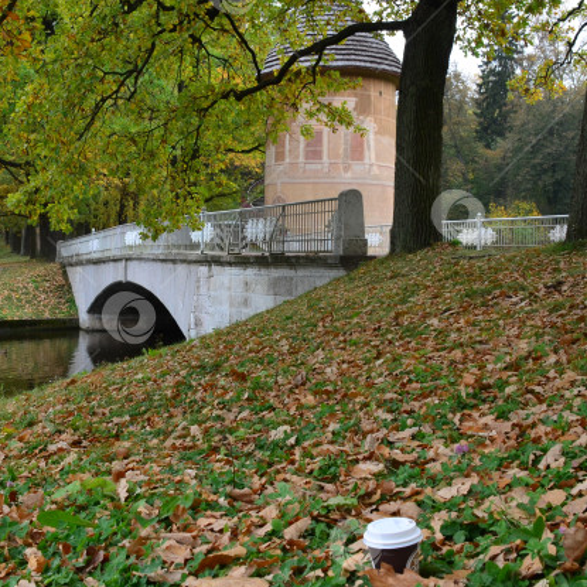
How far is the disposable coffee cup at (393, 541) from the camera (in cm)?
230.1
